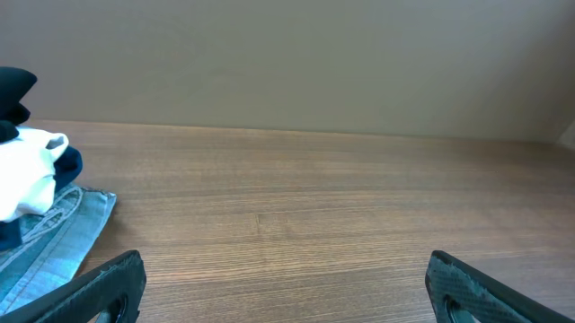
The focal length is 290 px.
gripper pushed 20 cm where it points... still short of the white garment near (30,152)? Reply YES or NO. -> NO
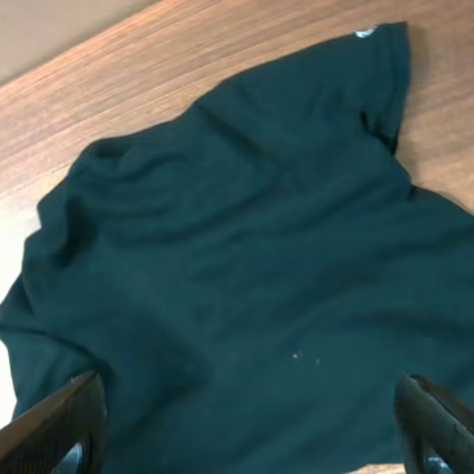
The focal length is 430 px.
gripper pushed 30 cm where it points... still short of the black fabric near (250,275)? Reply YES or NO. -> NO
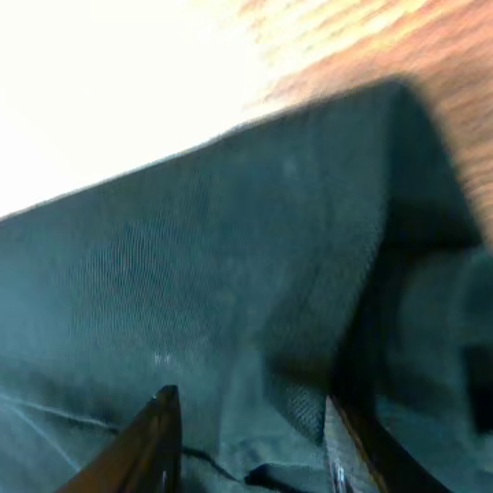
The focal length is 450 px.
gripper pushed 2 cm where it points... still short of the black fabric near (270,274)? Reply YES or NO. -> YES
